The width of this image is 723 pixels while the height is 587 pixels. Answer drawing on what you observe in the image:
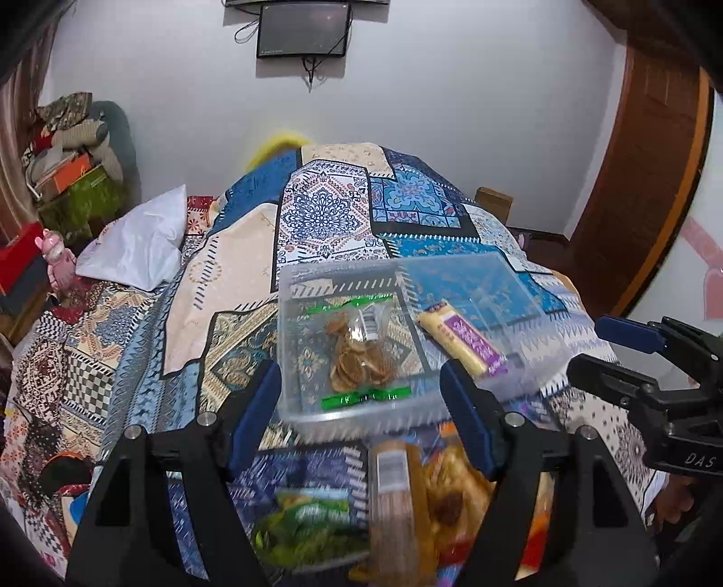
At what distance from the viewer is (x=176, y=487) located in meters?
0.165

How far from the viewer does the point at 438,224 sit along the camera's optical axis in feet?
1.784

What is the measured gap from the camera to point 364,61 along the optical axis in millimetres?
972

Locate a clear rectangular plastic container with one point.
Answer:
(289, 361)

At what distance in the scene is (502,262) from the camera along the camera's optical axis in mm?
300

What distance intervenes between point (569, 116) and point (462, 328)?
1.935 m

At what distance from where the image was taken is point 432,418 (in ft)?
0.738

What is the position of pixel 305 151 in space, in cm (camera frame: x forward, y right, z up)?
(58.5, -13.4, 33.1)

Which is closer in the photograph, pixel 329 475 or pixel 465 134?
pixel 329 475

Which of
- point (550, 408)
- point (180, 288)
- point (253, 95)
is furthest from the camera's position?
point (253, 95)

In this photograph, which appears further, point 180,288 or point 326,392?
point 180,288

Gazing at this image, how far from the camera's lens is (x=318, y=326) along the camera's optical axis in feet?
1.021

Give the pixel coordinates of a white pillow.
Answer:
(135, 244)

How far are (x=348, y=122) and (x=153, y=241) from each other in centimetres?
104.4

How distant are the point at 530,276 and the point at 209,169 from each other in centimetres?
150.2

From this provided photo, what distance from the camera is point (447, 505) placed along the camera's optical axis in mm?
138

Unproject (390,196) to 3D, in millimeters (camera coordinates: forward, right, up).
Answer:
(550, 58, 198)

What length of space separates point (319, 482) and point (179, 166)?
1.596 metres

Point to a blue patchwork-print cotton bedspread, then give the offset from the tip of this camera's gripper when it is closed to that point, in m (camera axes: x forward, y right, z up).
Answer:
[326, 216], offset (0.365, -0.066, 0.172)

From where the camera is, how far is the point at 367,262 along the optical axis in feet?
1.210
